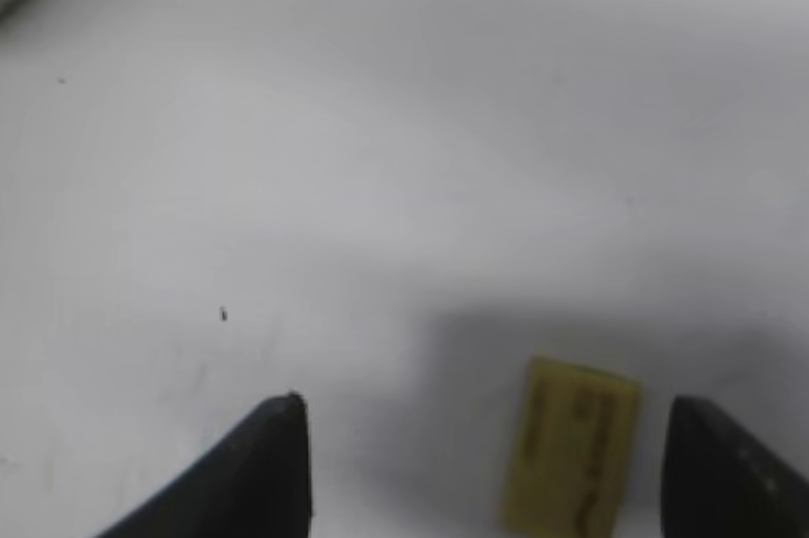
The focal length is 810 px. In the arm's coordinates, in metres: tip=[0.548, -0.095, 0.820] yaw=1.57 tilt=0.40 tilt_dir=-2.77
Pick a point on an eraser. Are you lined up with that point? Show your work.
Eraser: pixel (572, 454)
Going straight down, the gripper lands at: (510, 419)
Offset right in the picture ≈ 0.012 m
Offset up in the picture ≈ -0.005 m
Picture right, in the arm's axes = (cos(yaw), sin(yaw)) = (cos(1.57), sin(1.57)) = (0.001, 1.000)
Picture up, in the arm's axes = (-sin(yaw), cos(yaw)) = (-1.000, 0.001)
Move = offset right × picture right + offset up × picture up = 0.012 × (0.001, 1.000) + (-0.005) × (-1.000, 0.001) = (0.005, 0.012) m
Target = tip + move = (0.548, -0.095) + (0.005, 0.012) = (0.553, -0.083) m
Distance to move = √(0.005² + 0.012²) = 0.013 m
Lined up (within 0.02 m)? 0.013 < 0.02, so yes
